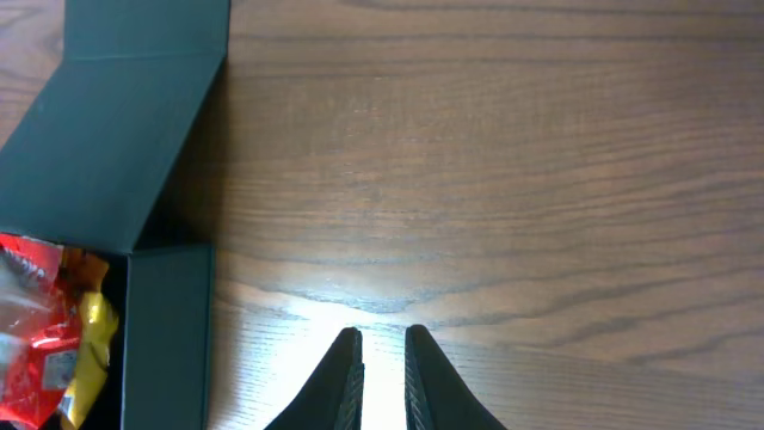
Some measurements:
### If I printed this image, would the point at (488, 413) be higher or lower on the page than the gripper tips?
lower

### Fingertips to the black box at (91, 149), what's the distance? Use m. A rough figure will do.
0.33

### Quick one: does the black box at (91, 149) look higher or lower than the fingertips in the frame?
higher

